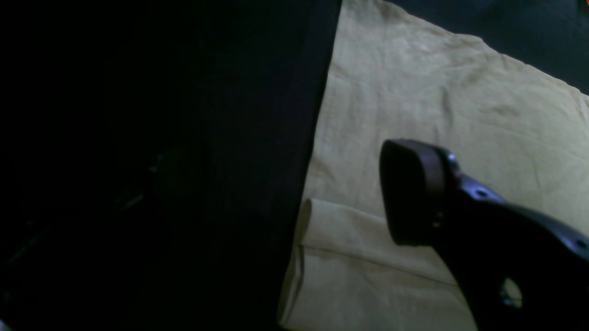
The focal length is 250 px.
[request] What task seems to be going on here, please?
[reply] A gripper seems to be handling or folding a piece of cloth.
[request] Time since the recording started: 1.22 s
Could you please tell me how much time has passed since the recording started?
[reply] 1.22 seconds have passed since the recording started.
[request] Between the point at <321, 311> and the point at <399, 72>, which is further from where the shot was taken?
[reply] The point at <399, 72>
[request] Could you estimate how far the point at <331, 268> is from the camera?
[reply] Approximately 20.6 centimetres
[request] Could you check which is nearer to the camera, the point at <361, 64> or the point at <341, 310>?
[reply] The point at <341, 310>
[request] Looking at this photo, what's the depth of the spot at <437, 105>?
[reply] Approximately 26.5 centimetres
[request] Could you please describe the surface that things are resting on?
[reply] A dark, nearly black surface
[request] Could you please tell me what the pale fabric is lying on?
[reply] The pale fabric is lying on a dark surface.
